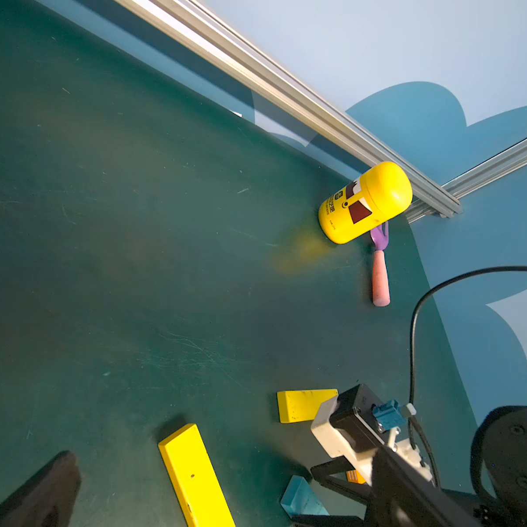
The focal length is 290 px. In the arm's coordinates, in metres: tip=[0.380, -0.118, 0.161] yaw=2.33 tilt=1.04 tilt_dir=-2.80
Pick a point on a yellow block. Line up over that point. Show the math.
Yellow block: at (199, 492)
Going straight down, the gripper lands at: (103, 436)
Offset right in the picture ≈ 0.072 m
Offset up in the picture ≈ -0.036 m
Picture right, in the arm's axes = (cos(yaw), sin(yaw)) = (cos(2.33), sin(2.33)) = (-0.688, 0.725)
Picture up, in the arm's axes = (-sin(yaw), cos(yaw)) = (-0.725, -0.688)
Move = offset right × picture right + offset up × picture up = 0.072 × (-0.688, 0.725) + (-0.036) × (-0.725, -0.688) = (-0.023, 0.077) m
New position = tip + move = (0.380, -0.118) + (-0.023, 0.077) = (0.357, -0.041) m
Distance to move = √((-0.023)² + 0.077²) = 0.080 m
Lined up before the move (within 0.02 m)? 0.080 ≥ 0.02, so no
